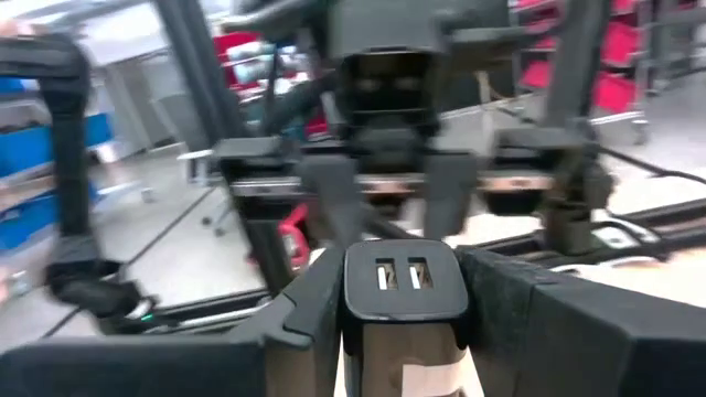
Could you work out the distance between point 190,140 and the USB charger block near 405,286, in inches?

The segment joining point 190,140 and the USB charger block near 405,286 has a length of 118 in.

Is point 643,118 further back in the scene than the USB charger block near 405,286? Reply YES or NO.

YES.

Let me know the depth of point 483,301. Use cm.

Point 483,301 lies at roughly 9 cm from the camera.

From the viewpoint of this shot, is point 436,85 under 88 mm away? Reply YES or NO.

NO.

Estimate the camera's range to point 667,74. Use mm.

Point 667,74 has a depth from the camera of 3187 mm.

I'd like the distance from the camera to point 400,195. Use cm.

Seen from the camera, point 400,195 lies at a depth of 21 cm.

